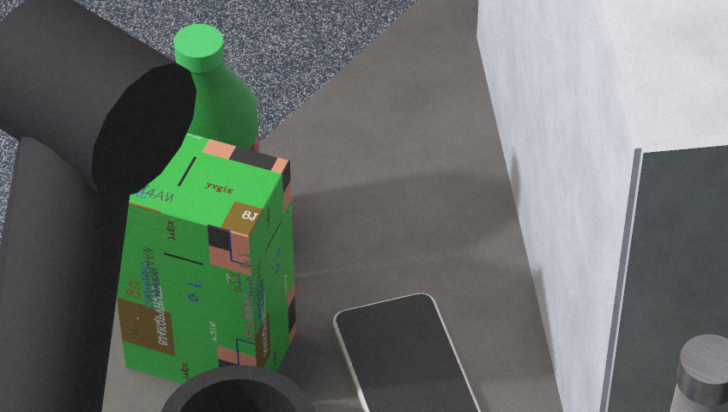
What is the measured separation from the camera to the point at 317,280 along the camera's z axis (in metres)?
1.455

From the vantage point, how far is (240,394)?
1350 mm

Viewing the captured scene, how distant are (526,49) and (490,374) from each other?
8.31 inches

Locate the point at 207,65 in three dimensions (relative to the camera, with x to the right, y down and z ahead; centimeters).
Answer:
(-9.6, -8.6, 132.8)

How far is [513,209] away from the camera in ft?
4.914

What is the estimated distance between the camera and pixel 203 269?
1.300 m

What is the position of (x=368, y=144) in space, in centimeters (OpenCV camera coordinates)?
(0.3, -4.4, 154.0)

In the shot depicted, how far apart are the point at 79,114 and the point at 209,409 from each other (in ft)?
1.566

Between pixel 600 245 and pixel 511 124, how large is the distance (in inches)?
11.49

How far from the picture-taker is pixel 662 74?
1.129 meters

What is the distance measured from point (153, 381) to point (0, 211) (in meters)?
1.241

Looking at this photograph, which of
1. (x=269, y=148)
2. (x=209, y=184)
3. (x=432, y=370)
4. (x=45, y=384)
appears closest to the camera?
(x=45, y=384)

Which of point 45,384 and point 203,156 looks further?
point 203,156

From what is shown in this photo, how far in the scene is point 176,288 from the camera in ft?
4.342

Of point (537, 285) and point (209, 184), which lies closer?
point (209, 184)

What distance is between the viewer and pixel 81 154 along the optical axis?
910 mm

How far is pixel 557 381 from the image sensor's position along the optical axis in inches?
54.86
